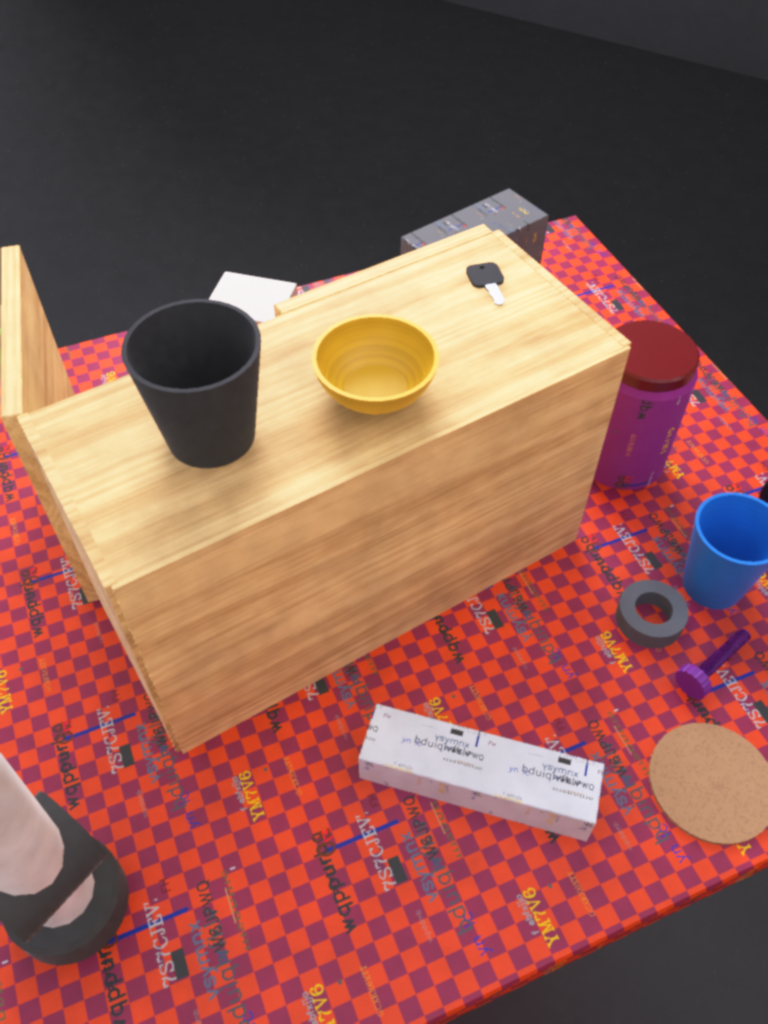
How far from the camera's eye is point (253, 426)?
0.58 m

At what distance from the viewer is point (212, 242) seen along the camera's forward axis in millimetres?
2636

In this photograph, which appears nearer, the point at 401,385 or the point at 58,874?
the point at 58,874

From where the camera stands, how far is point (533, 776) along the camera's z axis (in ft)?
2.16

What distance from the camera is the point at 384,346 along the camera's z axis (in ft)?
2.08

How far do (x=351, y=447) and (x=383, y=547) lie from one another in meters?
0.10

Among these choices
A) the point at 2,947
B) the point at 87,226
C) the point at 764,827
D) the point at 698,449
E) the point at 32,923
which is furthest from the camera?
the point at 87,226

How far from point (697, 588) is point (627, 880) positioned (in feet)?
0.84

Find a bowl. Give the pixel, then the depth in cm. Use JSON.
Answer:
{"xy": [375, 362], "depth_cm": 63.7}

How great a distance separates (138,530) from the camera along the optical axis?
552mm

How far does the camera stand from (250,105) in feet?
10.23

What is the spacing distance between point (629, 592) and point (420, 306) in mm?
306

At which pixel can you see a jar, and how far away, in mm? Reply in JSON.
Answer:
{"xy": [648, 404], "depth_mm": 778}

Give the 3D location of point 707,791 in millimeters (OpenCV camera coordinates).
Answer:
(246, 212, 688)

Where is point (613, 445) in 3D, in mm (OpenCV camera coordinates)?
(210, -61, 829)

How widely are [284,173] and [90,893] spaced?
102.95 inches

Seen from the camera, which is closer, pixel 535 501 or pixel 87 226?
pixel 535 501

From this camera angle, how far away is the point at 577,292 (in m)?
1.06

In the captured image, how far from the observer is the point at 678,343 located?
0.79m
